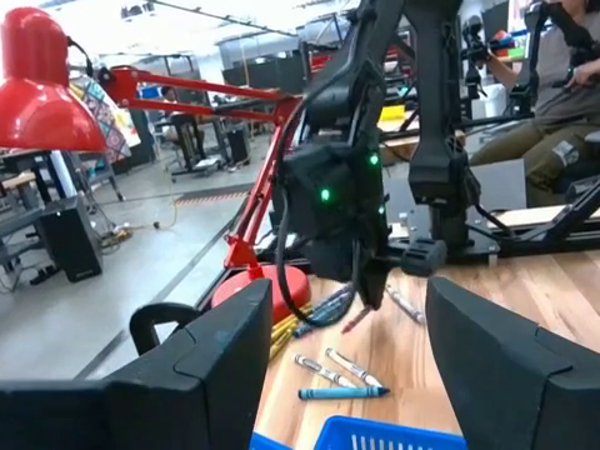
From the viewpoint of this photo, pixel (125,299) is 2.75 meters away.
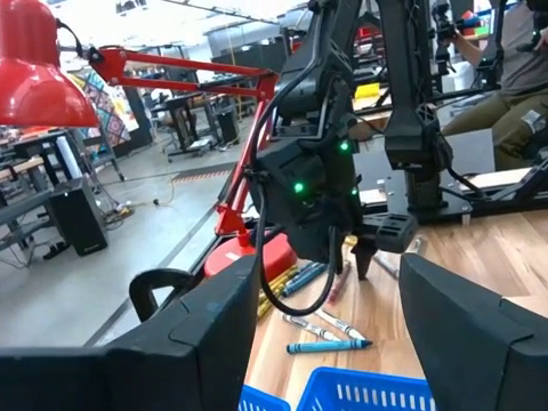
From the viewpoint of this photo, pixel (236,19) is 5.04 meters away.
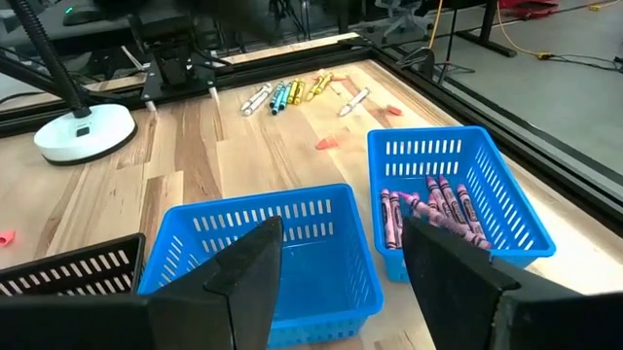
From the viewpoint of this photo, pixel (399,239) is 0.27 meters away.
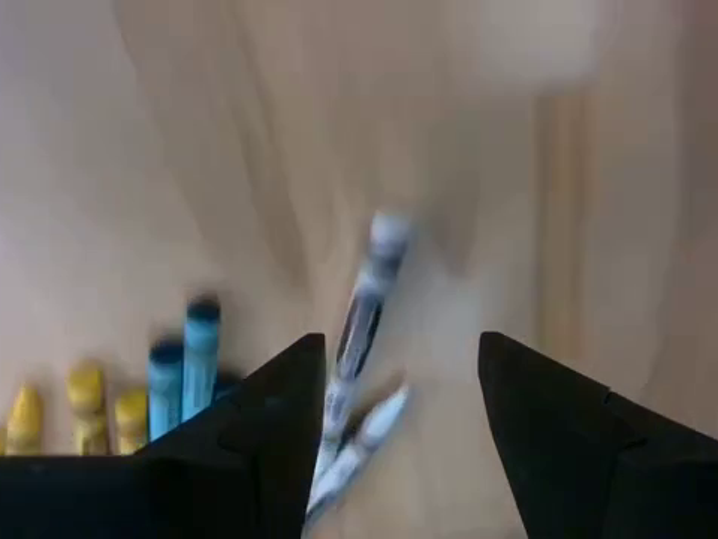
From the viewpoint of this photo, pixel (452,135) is 0.10 meters away.
